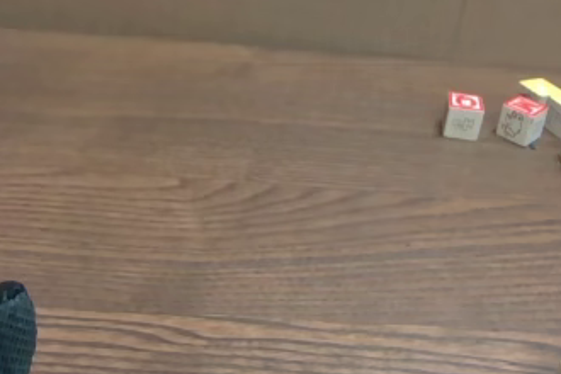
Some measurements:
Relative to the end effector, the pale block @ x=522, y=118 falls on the right.
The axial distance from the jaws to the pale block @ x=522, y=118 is 352 mm.
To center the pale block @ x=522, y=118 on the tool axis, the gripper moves 177 mm right and 134 mm down.
